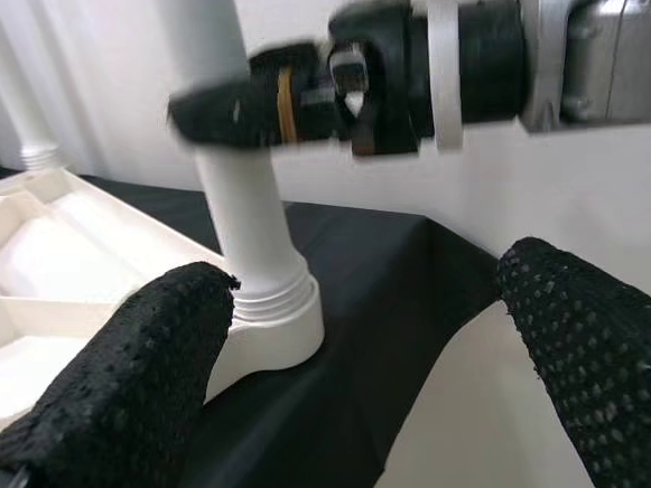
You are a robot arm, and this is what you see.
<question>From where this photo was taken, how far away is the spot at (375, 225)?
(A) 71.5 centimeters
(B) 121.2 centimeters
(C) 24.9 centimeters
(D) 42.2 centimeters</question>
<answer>(D) 42.2 centimeters</answer>
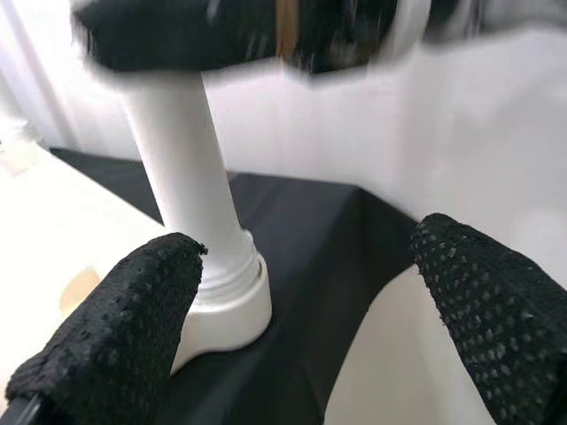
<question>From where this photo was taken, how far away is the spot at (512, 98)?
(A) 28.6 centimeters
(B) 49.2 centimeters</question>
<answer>(A) 28.6 centimeters</answer>
